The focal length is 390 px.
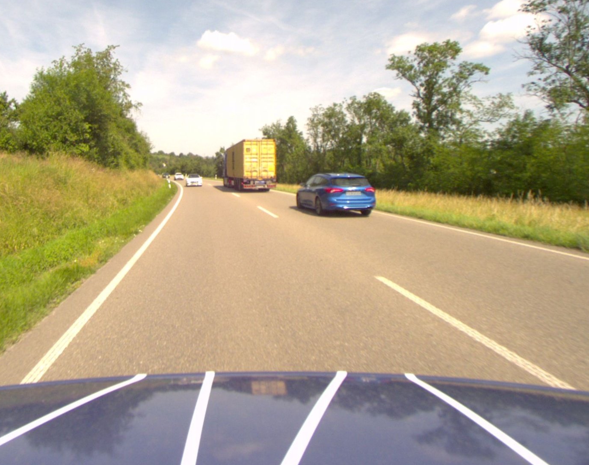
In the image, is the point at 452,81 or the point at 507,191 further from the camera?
the point at 452,81

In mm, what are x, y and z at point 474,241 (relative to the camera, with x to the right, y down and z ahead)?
(3870, 119, 10017)

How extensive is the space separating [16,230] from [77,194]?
5.29 m

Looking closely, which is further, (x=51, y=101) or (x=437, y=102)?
(x=437, y=102)

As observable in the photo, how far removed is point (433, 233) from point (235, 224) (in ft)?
18.2

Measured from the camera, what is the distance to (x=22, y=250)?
23.7ft

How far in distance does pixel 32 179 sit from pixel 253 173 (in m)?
16.6

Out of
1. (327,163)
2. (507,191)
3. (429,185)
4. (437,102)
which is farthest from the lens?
(327,163)

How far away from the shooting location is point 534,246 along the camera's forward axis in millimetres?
9448

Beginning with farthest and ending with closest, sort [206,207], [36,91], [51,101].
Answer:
[36,91] > [51,101] > [206,207]

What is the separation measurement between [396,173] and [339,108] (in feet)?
47.9

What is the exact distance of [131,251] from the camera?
814cm

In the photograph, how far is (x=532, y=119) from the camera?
45.5 meters

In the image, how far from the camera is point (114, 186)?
19.6 metres

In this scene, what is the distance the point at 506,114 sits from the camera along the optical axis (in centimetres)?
5242

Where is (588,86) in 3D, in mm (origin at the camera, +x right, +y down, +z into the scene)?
(24456, -12912, 38291)

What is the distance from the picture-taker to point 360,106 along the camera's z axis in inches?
2616

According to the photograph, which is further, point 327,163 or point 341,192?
point 327,163

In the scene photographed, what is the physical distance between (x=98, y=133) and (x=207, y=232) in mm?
18173

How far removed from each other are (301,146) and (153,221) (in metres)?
65.0

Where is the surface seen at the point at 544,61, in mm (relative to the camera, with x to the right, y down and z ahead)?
(18940, -13580, 33882)

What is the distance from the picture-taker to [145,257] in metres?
7.67

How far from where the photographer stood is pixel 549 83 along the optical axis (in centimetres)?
3708
